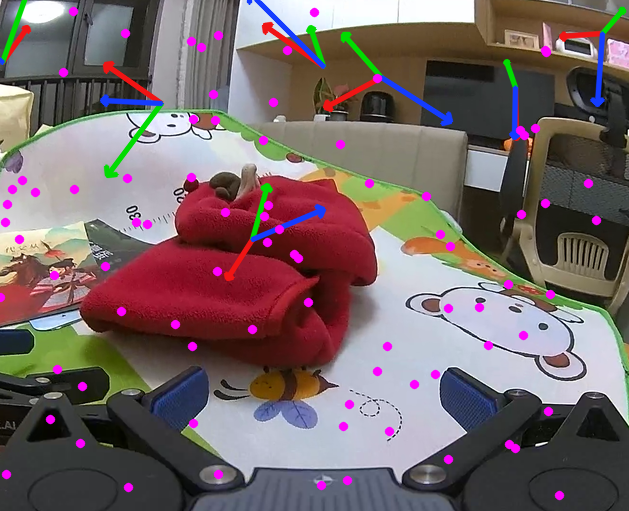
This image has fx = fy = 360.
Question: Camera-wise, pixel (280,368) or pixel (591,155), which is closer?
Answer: That would be pixel (280,368).

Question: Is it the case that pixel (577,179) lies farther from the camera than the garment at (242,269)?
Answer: Yes.

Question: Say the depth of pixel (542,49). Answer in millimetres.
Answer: Looks like 1300 millimeters.

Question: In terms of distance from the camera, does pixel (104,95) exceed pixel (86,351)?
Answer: Yes.

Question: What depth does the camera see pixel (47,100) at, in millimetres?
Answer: 1884 millimeters from the camera.

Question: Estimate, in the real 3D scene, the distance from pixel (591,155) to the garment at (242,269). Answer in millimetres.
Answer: Looks like 1043 millimeters.

